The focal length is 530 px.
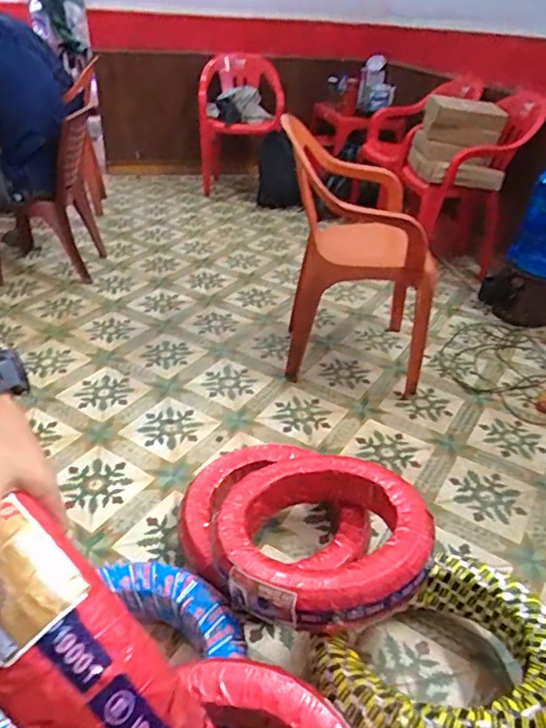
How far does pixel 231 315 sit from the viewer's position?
2.05 meters

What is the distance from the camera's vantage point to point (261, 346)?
6.099 ft

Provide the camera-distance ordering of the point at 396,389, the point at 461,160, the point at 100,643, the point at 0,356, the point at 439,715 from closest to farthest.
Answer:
the point at 100,643
the point at 0,356
the point at 439,715
the point at 396,389
the point at 461,160

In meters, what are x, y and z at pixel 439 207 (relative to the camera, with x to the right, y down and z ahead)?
(0.715, -0.673, 2.281)

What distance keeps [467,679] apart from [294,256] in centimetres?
181.6

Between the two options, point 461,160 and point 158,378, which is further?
point 461,160

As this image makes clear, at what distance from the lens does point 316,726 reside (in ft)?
2.38

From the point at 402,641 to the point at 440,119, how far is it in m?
1.80

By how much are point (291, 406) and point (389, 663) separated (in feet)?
2.51

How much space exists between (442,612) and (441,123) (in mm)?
1698

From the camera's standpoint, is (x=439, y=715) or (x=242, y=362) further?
(x=242, y=362)

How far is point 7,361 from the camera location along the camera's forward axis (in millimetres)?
426

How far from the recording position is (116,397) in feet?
5.33

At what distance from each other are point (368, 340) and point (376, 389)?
1.027 ft

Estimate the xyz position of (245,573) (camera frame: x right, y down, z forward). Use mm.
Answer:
(-46, 357, 905)

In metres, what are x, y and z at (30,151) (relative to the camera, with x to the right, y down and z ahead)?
(-0.889, -0.778, 1.942)

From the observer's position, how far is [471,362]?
1797mm

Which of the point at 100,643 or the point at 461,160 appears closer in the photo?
the point at 100,643

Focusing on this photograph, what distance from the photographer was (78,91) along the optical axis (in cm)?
244.2

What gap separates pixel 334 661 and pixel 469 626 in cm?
36.0

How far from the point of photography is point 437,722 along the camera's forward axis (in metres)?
0.73

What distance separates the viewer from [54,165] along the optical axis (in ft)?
6.52

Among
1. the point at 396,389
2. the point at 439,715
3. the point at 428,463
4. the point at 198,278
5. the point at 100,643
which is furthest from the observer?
the point at 198,278
